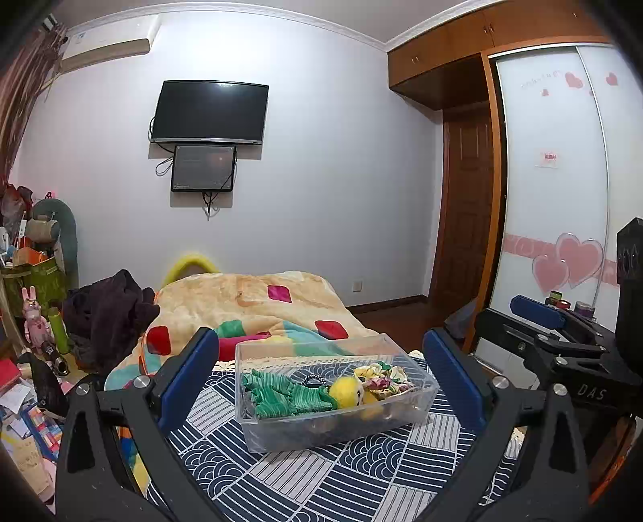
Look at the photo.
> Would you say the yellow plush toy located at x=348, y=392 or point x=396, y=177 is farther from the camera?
Point x=396, y=177
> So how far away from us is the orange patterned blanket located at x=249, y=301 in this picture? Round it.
~77 centimetres
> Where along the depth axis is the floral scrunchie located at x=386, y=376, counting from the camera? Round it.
~29 centimetres
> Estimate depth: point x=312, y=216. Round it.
~173 centimetres
